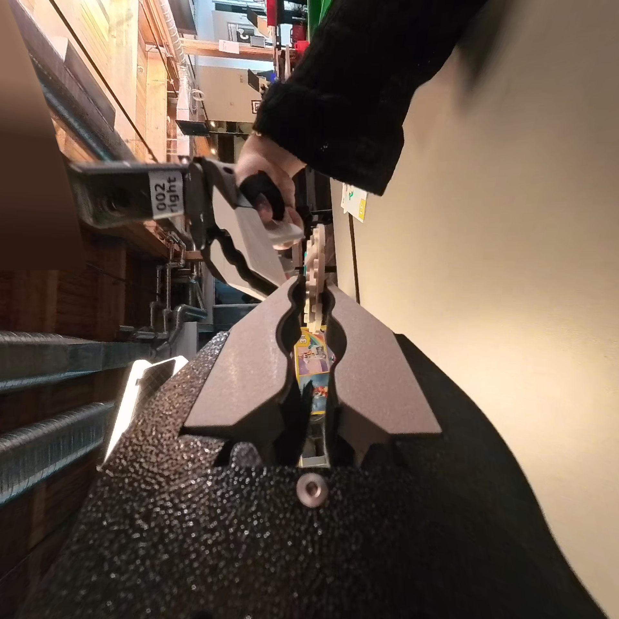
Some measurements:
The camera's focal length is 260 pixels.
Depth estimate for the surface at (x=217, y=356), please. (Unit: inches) Roughly 3.3 inches.
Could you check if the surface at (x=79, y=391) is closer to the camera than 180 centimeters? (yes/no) No.
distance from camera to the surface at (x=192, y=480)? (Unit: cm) Roughly 5.1 centimeters.
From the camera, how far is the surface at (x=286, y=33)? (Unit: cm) Roughly 482.1 centimeters.
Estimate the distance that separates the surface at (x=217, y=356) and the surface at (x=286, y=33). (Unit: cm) Roughly 699.7 centimeters.
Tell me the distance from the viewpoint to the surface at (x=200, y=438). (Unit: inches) Roughly 2.5 inches.
